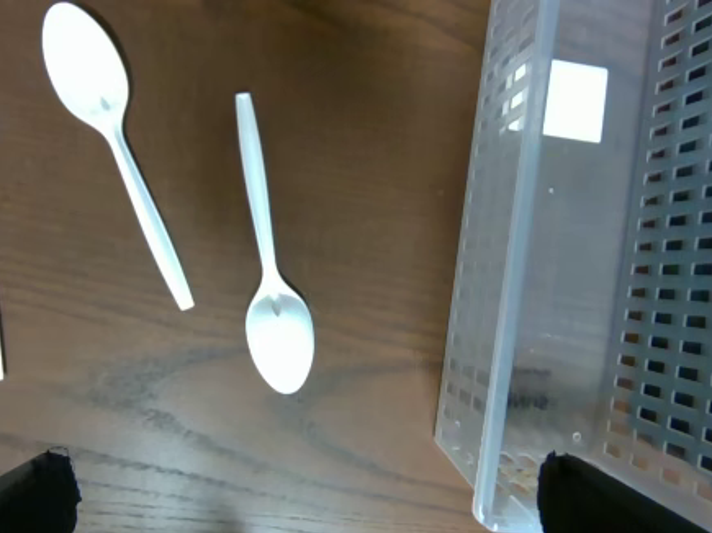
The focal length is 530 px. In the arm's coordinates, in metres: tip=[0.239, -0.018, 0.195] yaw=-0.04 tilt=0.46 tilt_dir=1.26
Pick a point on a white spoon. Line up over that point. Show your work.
White spoon: at (282, 342)
Where the gripper would land: (252, 349)
Error right in the picture: about 0.017 m
Error up in the picture: about 0.004 m
Picture right, in the arm's axes = (cos(yaw), sin(yaw)) = (cos(-0.04), sin(-0.04)) = (0.999, -0.040)
Picture up, in the arm's axes = (-sin(yaw), cos(yaw)) = (0.040, 0.999)
Move = error right * picture right + error up * picture up = 0.017 * (0.999, -0.040) + 0.004 * (0.040, 0.999) = (0.017, 0.003) m
Goal = tip + move = (0.239, -0.018) + (0.017, 0.003) = (0.256, -0.015) m
Distance to move = sqrt(0.017^2 + 0.003^2) = 0.017 m
Lined up before the move (within 0.02 m)? 0.017 < 0.02, so yes
